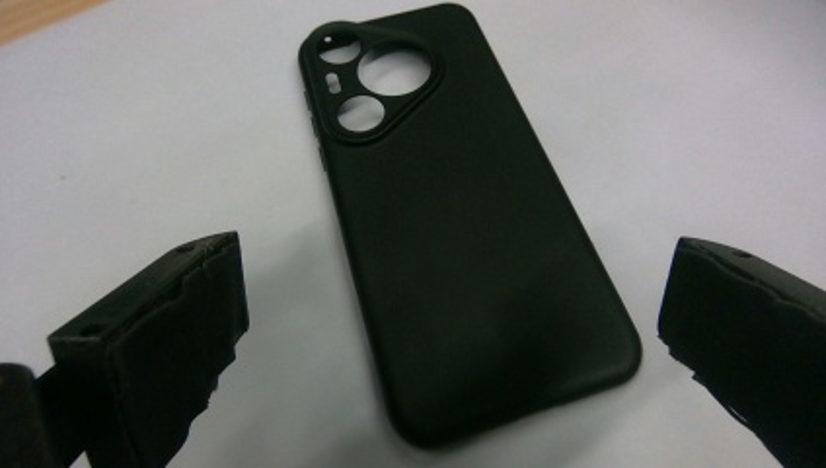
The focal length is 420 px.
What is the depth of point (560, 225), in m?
0.137
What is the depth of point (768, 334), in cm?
6.7
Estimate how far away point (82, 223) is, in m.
0.154
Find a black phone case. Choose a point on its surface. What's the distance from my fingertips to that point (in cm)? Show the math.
Where the fingertips would meet: pixel (449, 262), depth ≈ 11.4 cm
Black phone case: pixel (458, 213), depth ≈ 14.0 cm
Forward = object depth − fingertip depth = 14.0 − 11.4 = 2.6 cm
Right of the fingertips ≈ 0.6 cm
Down from the fingertips ≈ -1.4 cm
Straight-line distance = √(forward² + right² + down²) = √(2.6² + 0.6² + (-1.4)²) = 3.0 cm
